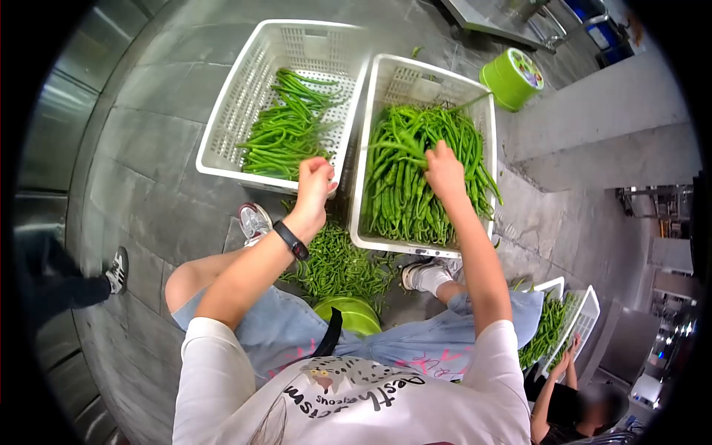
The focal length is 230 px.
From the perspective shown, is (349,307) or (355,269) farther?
(355,269)

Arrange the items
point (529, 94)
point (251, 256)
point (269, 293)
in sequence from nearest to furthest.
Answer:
point (251, 256) < point (269, 293) < point (529, 94)

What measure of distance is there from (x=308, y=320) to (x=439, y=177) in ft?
1.285

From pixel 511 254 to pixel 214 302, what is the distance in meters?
1.100

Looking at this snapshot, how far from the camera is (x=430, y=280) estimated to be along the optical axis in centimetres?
71.4

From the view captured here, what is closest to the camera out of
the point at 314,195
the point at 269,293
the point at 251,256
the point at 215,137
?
the point at 251,256

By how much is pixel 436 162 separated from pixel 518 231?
76.3cm

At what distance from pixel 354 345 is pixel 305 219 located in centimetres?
32.2

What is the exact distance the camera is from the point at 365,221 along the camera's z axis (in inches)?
24.20

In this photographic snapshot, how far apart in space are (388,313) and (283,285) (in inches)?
16.00

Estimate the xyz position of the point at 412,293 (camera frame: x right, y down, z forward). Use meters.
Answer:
(0.198, 0.250, 0.837)

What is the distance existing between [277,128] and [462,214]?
60.0 cm

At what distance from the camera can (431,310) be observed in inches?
33.01

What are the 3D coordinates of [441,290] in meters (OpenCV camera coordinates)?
(0.250, 0.193, 0.659)

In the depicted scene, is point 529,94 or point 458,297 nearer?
point 458,297

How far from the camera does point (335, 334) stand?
46.4 cm

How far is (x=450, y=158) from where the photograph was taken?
1.322ft

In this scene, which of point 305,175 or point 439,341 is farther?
point 439,341

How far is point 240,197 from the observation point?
2.454ft

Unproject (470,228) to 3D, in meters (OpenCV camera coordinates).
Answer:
(0.193, 0.000, 0.372)

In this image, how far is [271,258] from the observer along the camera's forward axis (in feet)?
0.956

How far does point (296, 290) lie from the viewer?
2.558 feet

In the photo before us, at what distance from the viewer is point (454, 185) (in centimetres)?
39.1
